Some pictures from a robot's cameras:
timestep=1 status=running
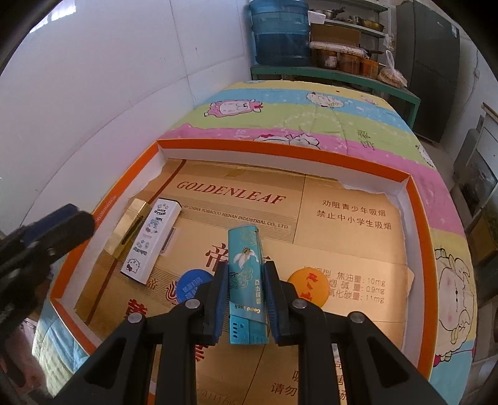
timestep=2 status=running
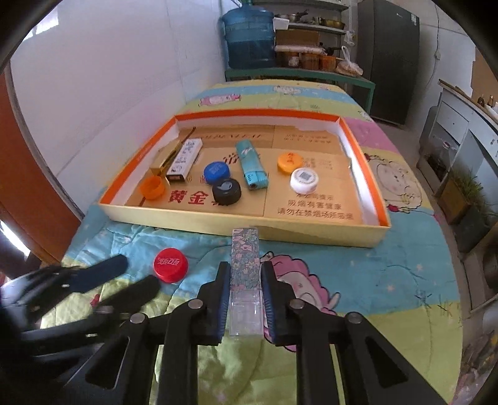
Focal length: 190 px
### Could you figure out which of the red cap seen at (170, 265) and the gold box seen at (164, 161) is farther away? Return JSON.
{"value": "gold box"}

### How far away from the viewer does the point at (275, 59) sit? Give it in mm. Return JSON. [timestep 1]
{"value_mm": 635}

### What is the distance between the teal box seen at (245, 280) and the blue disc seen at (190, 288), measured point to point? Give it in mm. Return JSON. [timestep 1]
{"value_mm": 36}

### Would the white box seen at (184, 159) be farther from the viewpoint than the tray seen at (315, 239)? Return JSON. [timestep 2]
{"value": true}

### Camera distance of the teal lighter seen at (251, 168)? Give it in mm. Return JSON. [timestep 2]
{"value_mm": 208}

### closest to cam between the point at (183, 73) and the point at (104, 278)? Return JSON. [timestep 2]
{"value": "point at (104, 278)"}

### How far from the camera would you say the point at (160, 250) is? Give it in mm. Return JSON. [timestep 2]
{"value_mm": 168}

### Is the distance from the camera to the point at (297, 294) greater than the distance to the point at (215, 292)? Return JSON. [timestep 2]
{"value": true}

